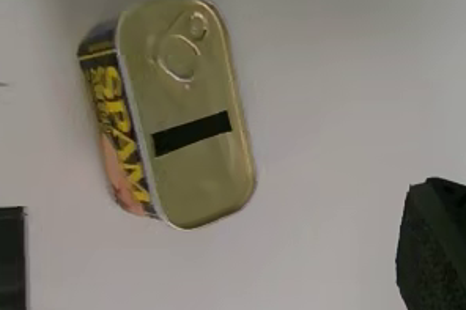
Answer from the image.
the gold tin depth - 257 mm
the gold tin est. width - 65 mm
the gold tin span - 96 mm
